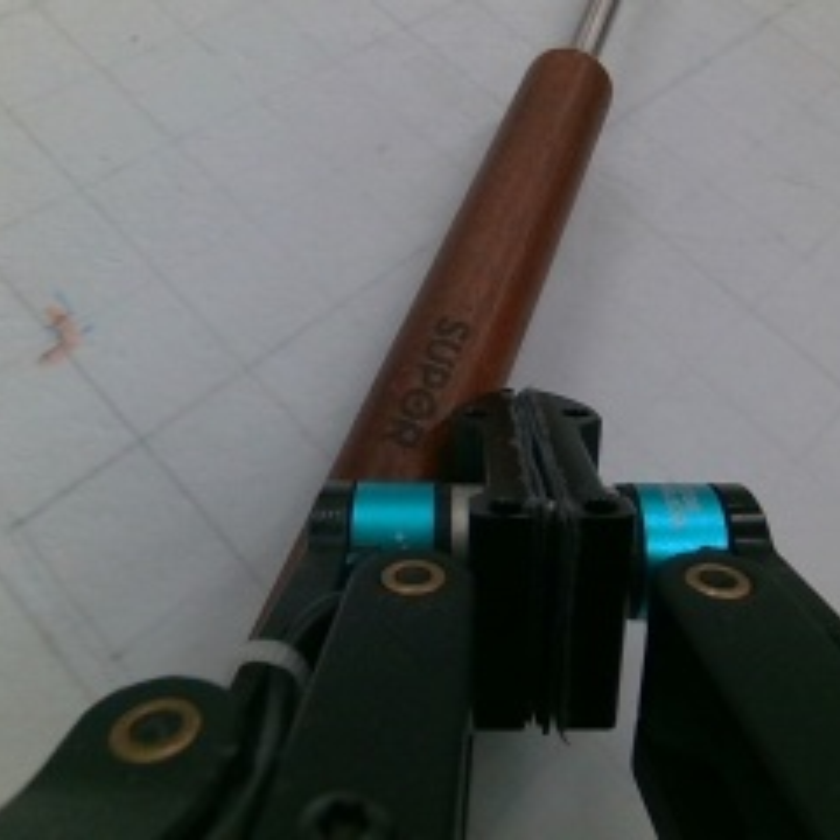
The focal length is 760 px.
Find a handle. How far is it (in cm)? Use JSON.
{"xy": [474, 299], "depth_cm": 10.2}
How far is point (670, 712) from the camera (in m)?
0.069
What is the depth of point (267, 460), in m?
0.117
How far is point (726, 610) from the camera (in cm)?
6.6
